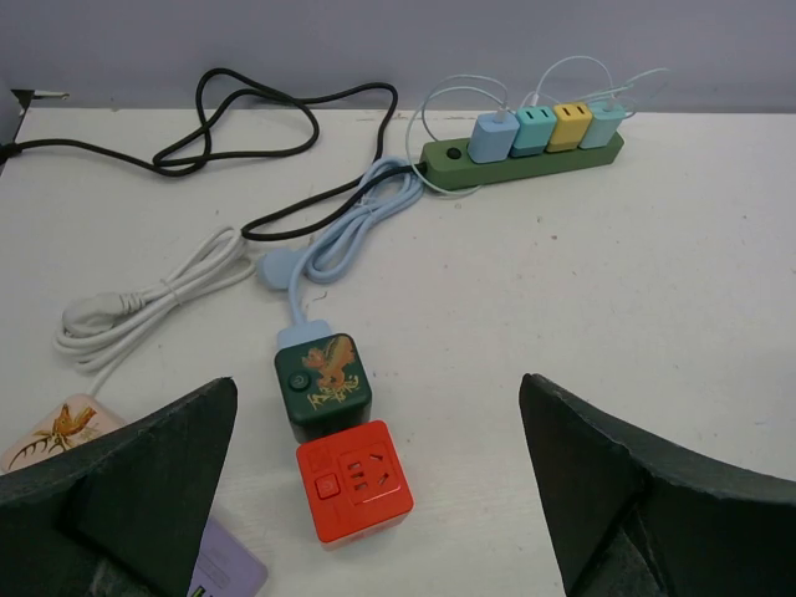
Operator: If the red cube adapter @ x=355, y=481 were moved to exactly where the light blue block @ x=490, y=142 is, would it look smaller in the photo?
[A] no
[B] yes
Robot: [B] yes
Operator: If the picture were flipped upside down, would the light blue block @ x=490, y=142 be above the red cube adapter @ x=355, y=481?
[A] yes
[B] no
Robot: [B] no
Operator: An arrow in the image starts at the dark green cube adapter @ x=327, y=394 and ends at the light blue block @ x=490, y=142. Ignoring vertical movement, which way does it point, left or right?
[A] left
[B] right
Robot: [B] right
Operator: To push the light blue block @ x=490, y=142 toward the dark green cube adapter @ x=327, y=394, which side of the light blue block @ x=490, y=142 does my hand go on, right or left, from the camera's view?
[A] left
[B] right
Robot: [B] right
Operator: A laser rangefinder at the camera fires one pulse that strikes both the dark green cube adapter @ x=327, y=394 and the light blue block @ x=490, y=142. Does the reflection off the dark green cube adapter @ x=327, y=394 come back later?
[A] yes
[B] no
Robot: [B] no
